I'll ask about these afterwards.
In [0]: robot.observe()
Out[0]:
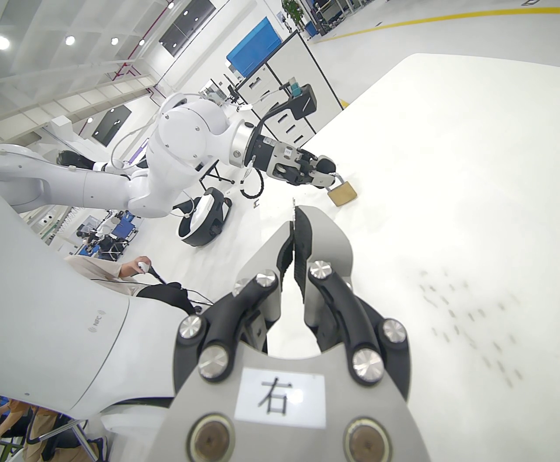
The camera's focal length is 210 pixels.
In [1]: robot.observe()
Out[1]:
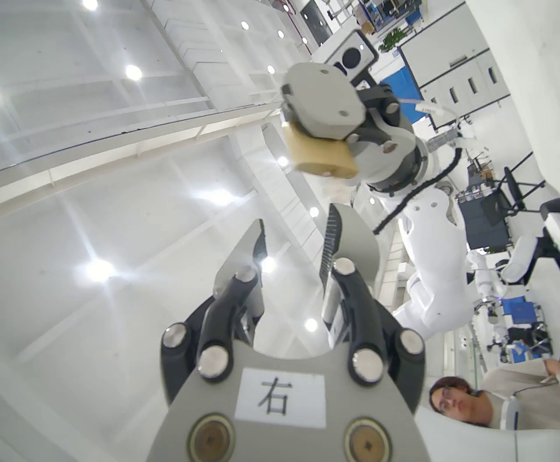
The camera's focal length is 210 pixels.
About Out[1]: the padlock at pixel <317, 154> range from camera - 134 mm
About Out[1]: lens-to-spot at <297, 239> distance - 3861 mm
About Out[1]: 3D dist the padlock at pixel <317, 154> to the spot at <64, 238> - 3017 mm
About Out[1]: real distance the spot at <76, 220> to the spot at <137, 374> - 1796 mm
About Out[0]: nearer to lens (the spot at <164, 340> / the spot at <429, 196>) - the spot at <429, 196>
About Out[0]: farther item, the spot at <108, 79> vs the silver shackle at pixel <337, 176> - the spot at <108, 79>
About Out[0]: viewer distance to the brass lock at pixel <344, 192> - 379 mm
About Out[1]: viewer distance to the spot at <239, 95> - 3701 mm
